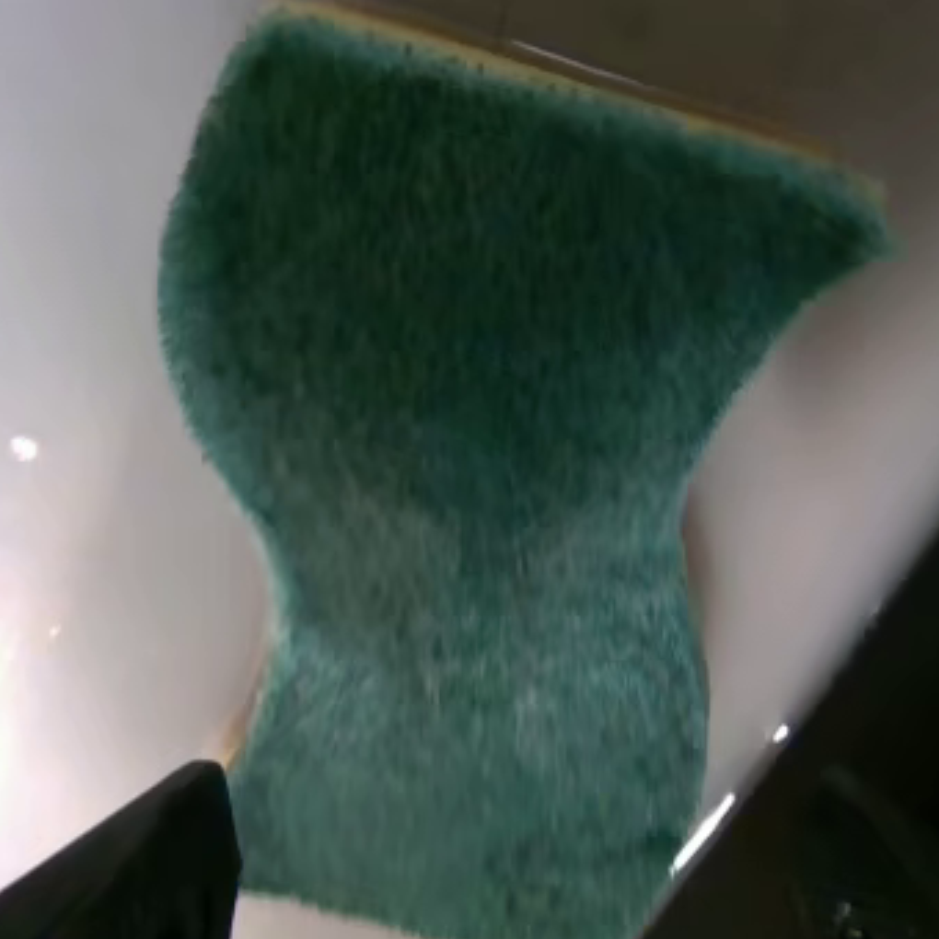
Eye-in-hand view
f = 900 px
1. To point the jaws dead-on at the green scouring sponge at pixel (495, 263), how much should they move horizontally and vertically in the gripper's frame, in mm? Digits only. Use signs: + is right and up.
[-1, 54]
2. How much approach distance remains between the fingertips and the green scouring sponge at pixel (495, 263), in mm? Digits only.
17
